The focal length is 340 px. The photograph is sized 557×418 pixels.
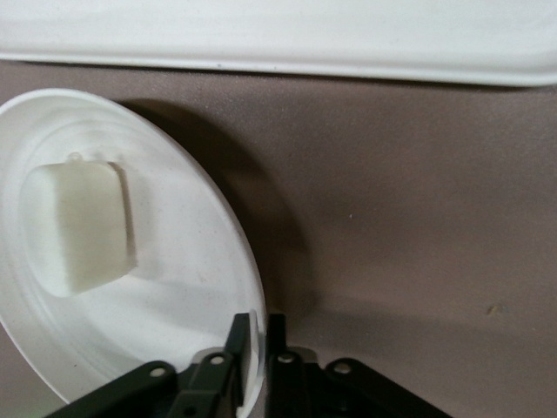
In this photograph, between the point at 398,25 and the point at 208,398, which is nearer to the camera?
the point at 208,398

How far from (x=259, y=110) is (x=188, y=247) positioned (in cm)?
7.8

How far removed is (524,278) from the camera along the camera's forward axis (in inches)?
4.80

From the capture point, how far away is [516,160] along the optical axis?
11.3 centimetres

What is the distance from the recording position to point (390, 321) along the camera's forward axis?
5.77 inches

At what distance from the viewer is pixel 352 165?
134 millimetres

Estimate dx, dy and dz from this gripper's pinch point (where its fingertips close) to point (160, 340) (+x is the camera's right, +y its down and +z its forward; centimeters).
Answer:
(-6.1, 1.7, 3.6)

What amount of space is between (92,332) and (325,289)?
163 millimetres

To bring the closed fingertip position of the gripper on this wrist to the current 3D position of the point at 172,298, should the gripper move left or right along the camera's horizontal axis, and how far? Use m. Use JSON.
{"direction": "left", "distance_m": 0.049}

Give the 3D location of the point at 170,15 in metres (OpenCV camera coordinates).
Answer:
(-0.047, -0.083, 0.142)

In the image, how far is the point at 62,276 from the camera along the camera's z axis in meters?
0.156

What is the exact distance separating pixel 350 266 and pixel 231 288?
6.0cm

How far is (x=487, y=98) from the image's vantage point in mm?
111

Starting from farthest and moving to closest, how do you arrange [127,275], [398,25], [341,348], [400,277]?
[127,275]
[341,348]
[400,277]
[398,25]

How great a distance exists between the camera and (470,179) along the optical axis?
0.392 ft

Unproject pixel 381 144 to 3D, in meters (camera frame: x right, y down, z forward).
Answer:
(0.038, -0.025, 0.127)

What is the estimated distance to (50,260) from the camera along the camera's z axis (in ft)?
0.509

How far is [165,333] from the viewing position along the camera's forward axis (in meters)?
0.197

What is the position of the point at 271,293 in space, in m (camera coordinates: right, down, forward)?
(-0.004, 0.041, 0.165)

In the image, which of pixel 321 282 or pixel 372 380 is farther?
pixel 321 282

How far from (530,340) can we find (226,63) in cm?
16.1

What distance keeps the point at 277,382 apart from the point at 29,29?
0.682 ft

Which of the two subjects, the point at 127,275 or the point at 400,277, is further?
the point at 127,275

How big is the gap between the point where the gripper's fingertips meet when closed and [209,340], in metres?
0.036

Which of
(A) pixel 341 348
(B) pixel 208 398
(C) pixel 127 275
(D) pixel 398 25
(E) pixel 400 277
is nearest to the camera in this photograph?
(B) pixel 208 398

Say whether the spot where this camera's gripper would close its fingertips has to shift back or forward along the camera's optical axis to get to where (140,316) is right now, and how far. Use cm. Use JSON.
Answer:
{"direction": "forward", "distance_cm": 3.7}

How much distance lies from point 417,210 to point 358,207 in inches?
0.89
